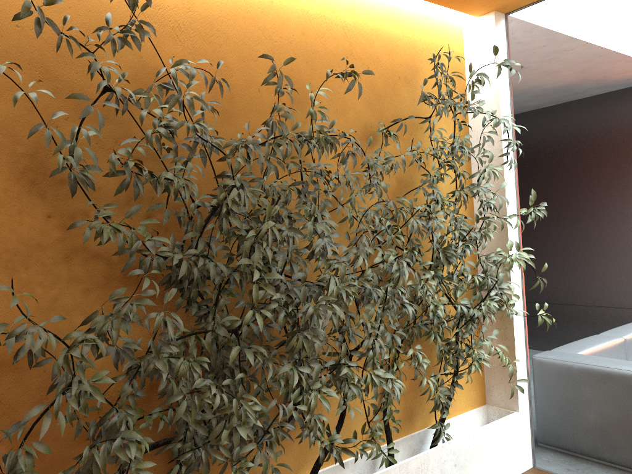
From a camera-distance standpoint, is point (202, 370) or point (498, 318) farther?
point (498, 318)

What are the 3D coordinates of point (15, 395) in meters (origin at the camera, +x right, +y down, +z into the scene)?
(-1.11, 0.59, 2.02)

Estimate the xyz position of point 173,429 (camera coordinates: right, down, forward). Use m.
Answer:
(-0.62, 0.84, 2.39)

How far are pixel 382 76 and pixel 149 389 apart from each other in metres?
2.15

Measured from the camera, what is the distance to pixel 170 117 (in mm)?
2172

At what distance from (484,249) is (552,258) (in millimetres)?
3467

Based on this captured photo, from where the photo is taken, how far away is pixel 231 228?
2.33 m

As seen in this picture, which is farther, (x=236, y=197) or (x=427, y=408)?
(x=427, y=408)

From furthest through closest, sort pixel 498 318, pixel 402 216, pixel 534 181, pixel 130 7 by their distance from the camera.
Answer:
pixel 534 181 → pixel 498 318 → pixel 402 216 → pixel 130 7

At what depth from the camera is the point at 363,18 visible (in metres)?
3.17

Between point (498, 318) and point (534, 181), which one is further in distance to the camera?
point (534, 181)

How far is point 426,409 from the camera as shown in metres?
3.37

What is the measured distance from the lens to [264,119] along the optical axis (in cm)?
273

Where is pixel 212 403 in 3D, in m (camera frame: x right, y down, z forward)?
(-0.37, 0.60, 1.96)

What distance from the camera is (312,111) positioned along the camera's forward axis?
2616 mm

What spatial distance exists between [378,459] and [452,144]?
1850 mm

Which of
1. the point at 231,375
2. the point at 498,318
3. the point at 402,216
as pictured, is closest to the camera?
the point at 231,375

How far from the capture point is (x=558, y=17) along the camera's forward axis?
158 inches

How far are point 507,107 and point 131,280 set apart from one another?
2613mm

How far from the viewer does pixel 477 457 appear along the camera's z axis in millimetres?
3261

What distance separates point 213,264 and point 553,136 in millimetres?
5607

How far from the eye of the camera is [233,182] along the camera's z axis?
225cm

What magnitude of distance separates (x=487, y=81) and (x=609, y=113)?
3264mm
